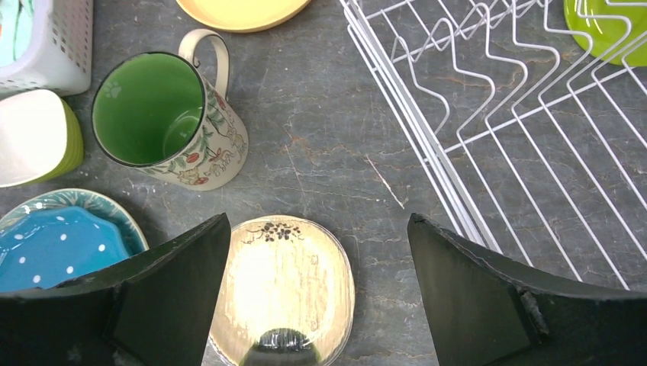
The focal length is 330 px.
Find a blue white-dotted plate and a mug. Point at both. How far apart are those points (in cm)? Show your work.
Blue white-dotted plate: at (61, 243), depth ≈ 34.3 cm
Mug: at (167, 125), depth ≈ 35.8 cm
Offset in the image plane ≈ 16.4 cm
Depth offset = 35.8 - 34.3 = 1.5 cm
Total distance = sqrt(offset in the image plane^2 + depth offset^2) = sqrt(16.4^2 + 1.5^2) = 16.5 cm
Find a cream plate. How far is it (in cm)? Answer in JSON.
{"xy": [286, 297], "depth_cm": 32.8}
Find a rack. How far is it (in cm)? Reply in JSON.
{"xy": [517, 110], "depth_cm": 34.4}
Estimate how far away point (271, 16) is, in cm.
38.9
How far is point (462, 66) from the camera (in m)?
0.359
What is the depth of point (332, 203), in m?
0.347
